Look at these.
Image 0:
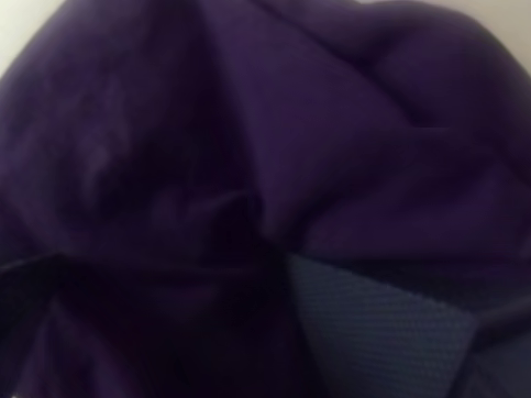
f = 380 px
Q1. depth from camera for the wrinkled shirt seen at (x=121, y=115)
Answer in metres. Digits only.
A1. 0.116

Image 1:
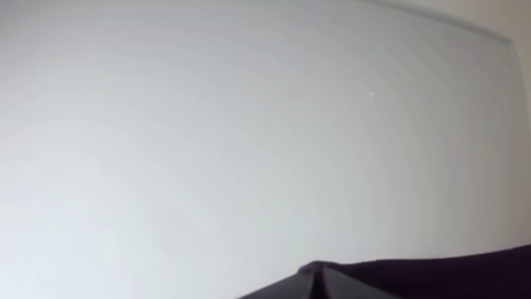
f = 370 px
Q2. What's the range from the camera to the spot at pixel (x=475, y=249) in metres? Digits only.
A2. 0.892

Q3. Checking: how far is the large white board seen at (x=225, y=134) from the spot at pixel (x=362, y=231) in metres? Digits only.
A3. 0.383

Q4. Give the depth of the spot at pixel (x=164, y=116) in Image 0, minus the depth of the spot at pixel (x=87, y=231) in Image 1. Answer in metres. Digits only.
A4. -0.573

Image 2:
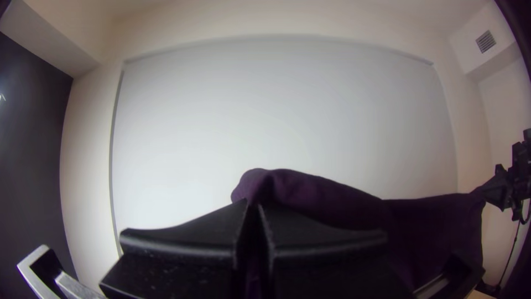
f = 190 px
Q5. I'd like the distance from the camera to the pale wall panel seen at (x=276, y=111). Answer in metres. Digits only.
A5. 0.713

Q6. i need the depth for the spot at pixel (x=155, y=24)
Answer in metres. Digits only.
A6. 0.817

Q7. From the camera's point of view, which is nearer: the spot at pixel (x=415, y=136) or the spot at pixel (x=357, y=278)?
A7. spot at pixel (x=357, y=278)

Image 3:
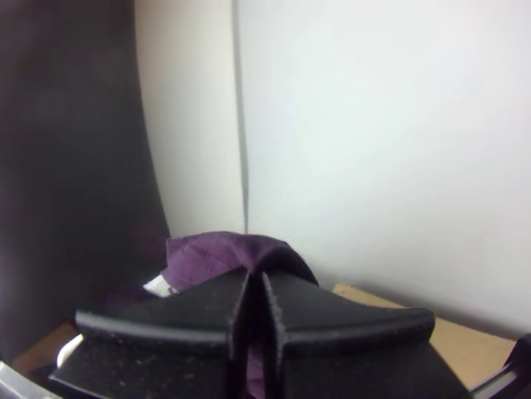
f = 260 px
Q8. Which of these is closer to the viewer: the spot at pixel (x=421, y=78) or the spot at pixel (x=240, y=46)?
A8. spot at pixel (x=421, y=78)

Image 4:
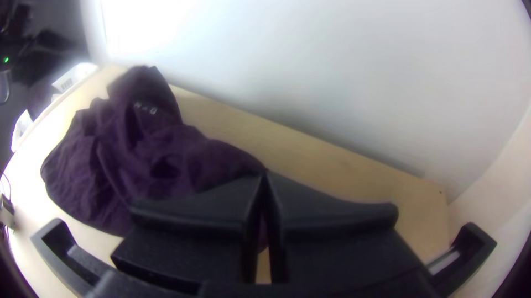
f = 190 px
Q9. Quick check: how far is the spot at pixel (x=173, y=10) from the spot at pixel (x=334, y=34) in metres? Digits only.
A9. 0.455

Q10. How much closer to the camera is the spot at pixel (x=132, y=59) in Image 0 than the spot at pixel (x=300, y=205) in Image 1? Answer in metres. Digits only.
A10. 0.680

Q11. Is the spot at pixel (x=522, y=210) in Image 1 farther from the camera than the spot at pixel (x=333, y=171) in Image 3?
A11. Yes.

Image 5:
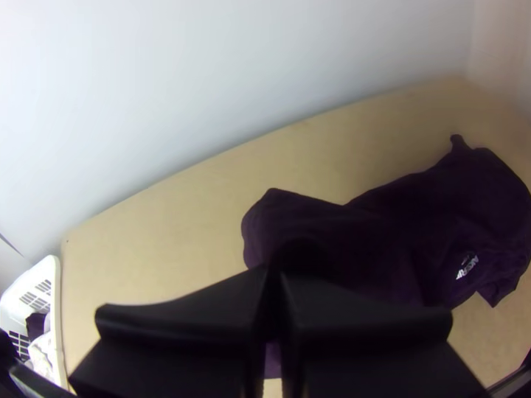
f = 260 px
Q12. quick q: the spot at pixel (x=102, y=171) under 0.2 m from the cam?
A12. No.

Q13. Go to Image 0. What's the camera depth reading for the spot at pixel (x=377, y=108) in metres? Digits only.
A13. 0.119

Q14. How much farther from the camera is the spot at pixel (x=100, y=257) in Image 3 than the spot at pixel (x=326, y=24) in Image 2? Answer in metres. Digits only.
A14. 0.186

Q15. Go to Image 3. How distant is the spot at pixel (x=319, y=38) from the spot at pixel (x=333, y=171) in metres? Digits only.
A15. 0.332

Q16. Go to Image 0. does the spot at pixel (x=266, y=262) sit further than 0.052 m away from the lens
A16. Yes.

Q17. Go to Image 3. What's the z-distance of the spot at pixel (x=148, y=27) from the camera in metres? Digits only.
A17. 0.781

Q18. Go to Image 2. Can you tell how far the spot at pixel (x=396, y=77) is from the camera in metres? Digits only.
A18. 0.709

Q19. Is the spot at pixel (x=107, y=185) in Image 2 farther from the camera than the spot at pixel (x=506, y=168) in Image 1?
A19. No.

